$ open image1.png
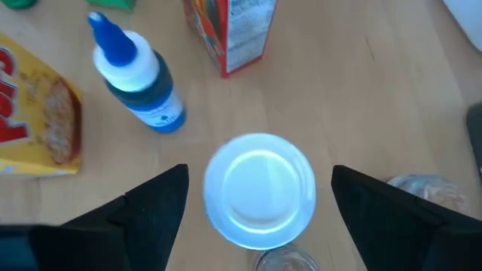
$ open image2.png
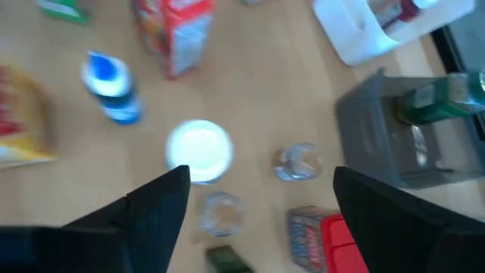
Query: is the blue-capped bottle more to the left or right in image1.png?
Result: left
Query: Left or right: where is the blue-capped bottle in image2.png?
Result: left
